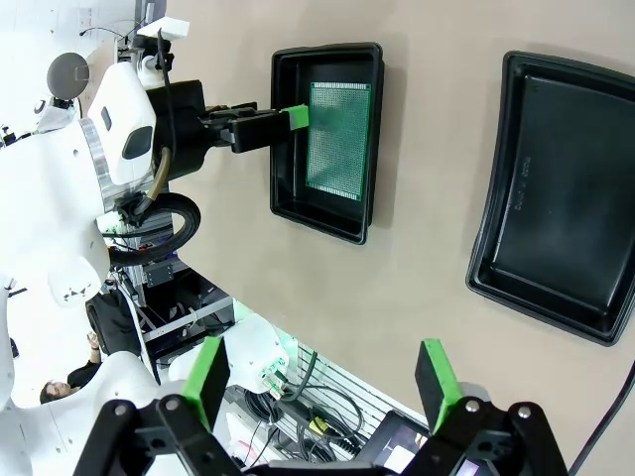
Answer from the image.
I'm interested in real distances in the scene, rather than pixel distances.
point-to-point distance pixel (23, 124)–pixel (376, 451): 3.14 metres.
dist pixel (509, 337) to pixel (379, 91): 0.25 metres.
pixel (376, 451) distance to camera: 0.57 metres.
pixel (611, 313) depth estimate: 0.20 metres.
nearest to cam (pixel (74, 241)|pixel (23, 124)): Pixel (74, 241).
pixel (209, 250) rearward offset from pixel (379, 91): 0.34 metres.
estimated 3D distance, pixel (611, 313) to pixel (209, 250): 0.60 metres.
